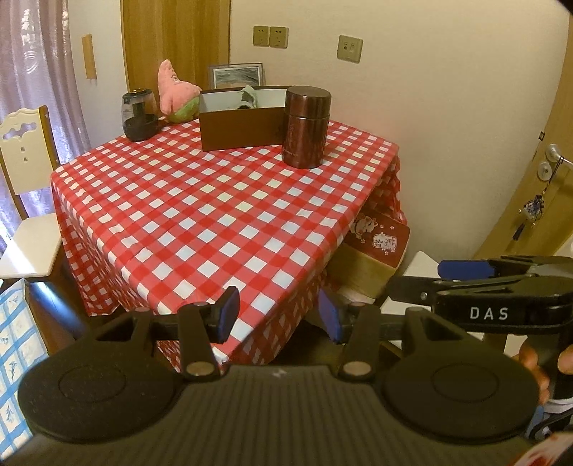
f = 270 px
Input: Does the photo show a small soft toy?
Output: Yes.
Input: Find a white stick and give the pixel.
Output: Can't see any white stick.
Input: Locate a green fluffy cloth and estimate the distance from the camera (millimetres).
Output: Green fluffy cloth not found.
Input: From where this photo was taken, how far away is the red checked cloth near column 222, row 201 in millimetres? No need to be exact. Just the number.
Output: 556
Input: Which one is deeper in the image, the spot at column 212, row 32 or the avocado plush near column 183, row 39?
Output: Avocado plush not found.
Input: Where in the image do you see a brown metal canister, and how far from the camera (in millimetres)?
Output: column 306, row 125, 590 mm
